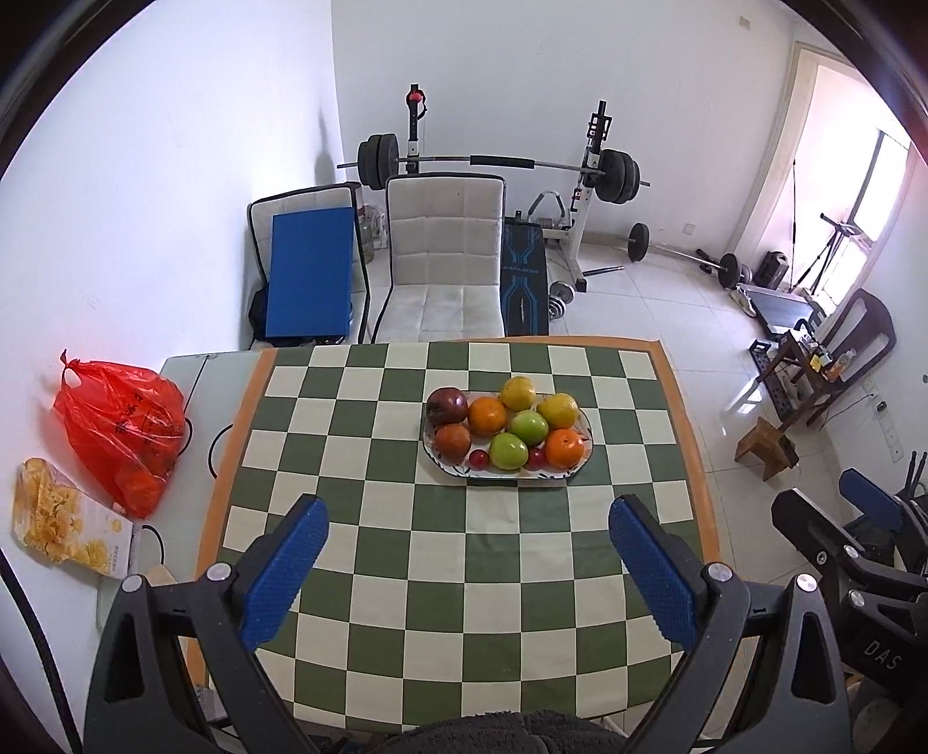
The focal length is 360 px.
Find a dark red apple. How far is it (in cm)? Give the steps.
Position in the image: (446, 404)
Opposite edges: (426, 410), (467, 402)
Size in pixels = sqrt((467 - 426)**2 + (410 - 402)**2) = 42 px
Physical size ~ 6.5 cm
Distance from the camera = focal length * physical size / size in pixels = 360 * 6.5 / 42 = 55.7 cm
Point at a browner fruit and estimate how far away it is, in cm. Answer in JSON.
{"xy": [453, 440], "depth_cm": 52.0}
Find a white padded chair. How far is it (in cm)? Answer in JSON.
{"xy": [443, 255], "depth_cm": 120.2}
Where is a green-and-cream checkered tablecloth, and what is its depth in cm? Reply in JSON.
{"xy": [464, 580], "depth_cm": 45.4}
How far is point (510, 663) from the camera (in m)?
0.381
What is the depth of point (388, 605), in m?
0.425
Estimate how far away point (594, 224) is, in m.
2.248
